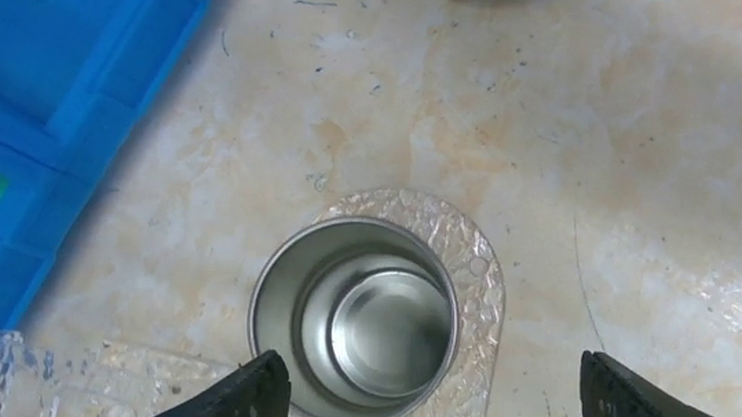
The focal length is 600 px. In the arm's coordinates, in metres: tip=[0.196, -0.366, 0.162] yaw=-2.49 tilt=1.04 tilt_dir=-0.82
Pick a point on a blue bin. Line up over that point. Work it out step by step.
Blue bin: pixel (8, 55)
Going straight down, the gripper lands at: (480, 378)
Error right in the picture: about -0.272 m
Error up in the picture: about 0.185 m
Picture right, in the arm's axes = (cos(yaw), sin(yaw)) = (cos(-2.49), sin(-2.49)) = (-0.795, -0.606)
Picture up, in the arm's axes = (-sin(yaw), cos(yaw)) = (0.606, -0.795)
Move = error right * picture right + error up * picture up = -0.272 * (-0.795, -0.606) + 0.185 * (0.606, -0.795) = (0.328, 0.018) m
Target = tip + move = (0.196, -0.366) + (0.328, 0.018) = (0.524, -0.348) m
Distance to move = sqrt(0.328^2 + 0.018^2) = 0.328 m
Lined up before moving (within 0.02 m)? 0.328 >= 0.02, so no
